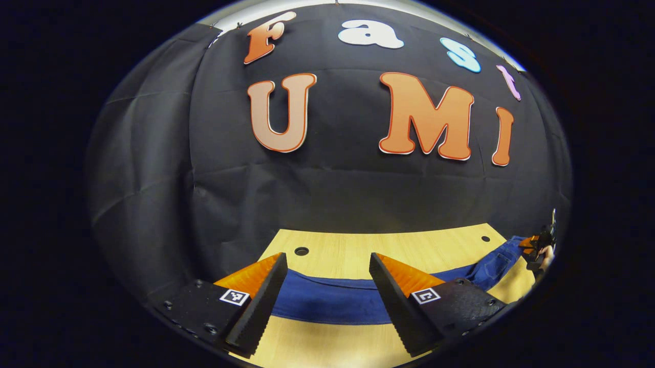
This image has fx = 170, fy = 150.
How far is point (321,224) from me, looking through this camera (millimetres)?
689 millimetres.

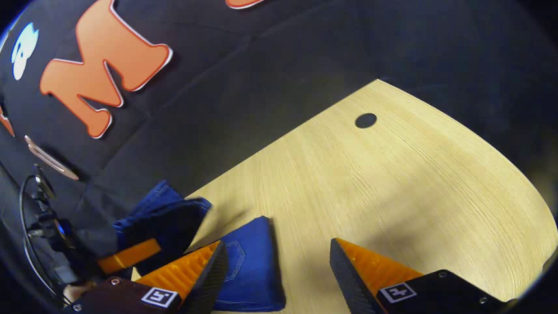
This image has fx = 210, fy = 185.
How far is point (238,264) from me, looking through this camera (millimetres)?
315 millimetres.

